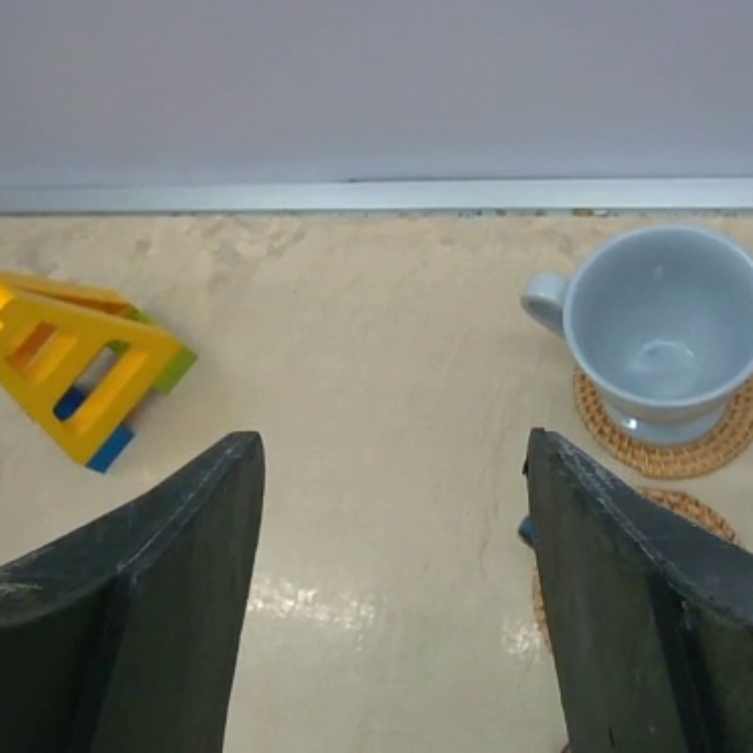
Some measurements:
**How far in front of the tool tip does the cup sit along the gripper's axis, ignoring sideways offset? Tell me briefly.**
18.2 cm more.

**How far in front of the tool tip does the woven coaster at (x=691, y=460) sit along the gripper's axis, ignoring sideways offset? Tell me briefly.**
13.7 cm more.

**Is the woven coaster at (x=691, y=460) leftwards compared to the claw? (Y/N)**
N

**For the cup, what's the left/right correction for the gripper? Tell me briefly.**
Around 13.4 cm right.

